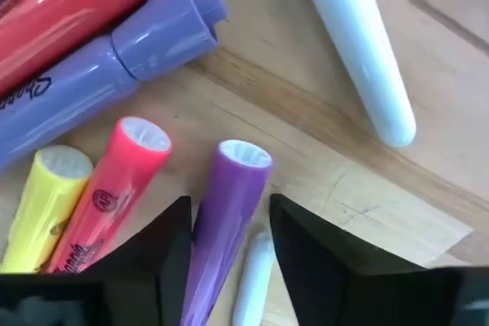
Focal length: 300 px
Estimate depth: the purple marker at (224, 217). Measure in centimeters. A rough figure will do. 9cm
